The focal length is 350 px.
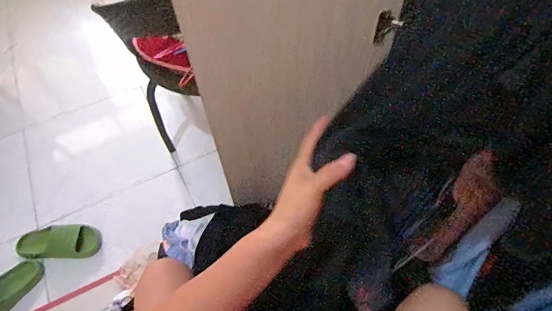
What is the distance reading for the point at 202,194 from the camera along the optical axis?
122.1 cm

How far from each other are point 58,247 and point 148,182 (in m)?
0.333

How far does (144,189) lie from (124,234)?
170mm

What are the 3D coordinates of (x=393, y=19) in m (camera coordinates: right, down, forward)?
(0.196, -0.227, 0.591)

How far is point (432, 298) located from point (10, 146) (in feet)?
5.087

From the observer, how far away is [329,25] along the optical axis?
1.995ft

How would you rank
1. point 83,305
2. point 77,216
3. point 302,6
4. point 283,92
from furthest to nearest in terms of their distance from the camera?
1. point 77,216
2. point 83,305
3. point 283,92
4. point 302,6

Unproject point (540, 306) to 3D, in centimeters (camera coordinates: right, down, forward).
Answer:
(39.6, 22.5, 53.0)

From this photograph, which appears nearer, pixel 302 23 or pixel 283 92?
pixel 302 23

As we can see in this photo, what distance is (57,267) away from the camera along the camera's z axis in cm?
107.0

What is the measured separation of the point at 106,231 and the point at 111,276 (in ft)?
0.555

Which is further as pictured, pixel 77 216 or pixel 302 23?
pixel 77 216

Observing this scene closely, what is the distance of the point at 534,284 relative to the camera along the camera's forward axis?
55.9 centimetres

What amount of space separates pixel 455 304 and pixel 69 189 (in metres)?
1.215

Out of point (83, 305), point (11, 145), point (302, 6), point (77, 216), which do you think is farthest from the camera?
point (11, 145)

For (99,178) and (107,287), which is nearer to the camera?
(107,287)

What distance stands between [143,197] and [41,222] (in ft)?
1.065

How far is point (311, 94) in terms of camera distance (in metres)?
0.689

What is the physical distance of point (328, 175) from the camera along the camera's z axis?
39.0cm

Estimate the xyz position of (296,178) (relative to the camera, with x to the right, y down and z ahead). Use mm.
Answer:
(23, 26, 401)

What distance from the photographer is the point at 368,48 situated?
0.625 m

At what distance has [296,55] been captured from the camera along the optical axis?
64.7 cm

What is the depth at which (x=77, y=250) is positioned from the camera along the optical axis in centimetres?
109.5
